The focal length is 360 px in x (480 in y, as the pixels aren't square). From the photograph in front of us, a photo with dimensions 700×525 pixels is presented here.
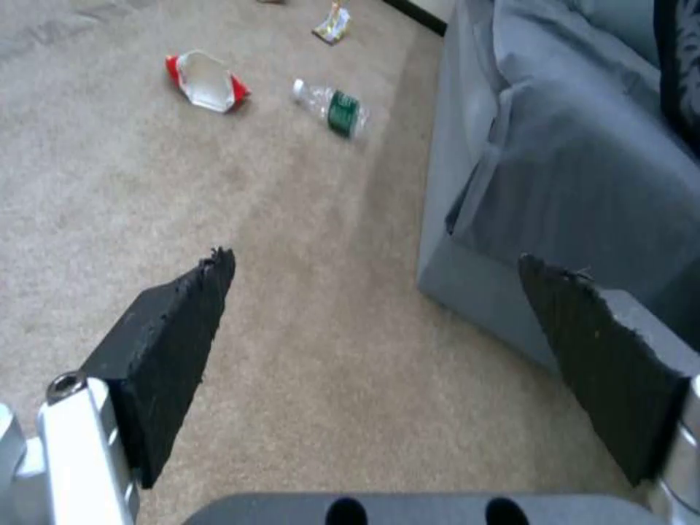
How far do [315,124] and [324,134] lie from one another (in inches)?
1.23

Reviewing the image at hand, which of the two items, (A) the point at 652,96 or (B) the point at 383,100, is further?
(B) the point at 383,100

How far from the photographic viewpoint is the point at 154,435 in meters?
0.07

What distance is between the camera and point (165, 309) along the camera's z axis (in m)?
0.08

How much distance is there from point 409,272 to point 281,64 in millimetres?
570

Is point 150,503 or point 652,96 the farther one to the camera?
point 652,96

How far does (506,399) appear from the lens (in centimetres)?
52.3

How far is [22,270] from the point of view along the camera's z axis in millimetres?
379

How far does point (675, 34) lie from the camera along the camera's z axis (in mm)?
424

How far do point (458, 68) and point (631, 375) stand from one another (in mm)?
738

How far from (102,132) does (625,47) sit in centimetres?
86.1

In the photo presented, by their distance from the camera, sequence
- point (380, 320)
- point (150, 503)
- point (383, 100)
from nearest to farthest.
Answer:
point (150, 503)
point (380, 320)
point (383, 100)

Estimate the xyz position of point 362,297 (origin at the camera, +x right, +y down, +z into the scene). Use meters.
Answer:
(0.017, 0.039, 0.539)

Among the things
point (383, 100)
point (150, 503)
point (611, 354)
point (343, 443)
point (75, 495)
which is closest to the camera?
point (75, 495)

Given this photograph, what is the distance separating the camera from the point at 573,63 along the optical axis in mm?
440

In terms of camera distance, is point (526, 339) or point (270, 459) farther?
point (526, 339)

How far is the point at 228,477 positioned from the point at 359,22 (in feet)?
4.49

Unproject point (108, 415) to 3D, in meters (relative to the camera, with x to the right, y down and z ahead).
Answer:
(-0.044, 0.021, 0.064)

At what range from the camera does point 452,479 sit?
420 millimetres

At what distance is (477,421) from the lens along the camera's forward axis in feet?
1.58

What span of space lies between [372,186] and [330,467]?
0.46 m

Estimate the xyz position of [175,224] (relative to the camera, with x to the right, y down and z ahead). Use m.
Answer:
(-0.243, -0.039, 0.490)

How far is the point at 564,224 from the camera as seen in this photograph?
1.335 feet
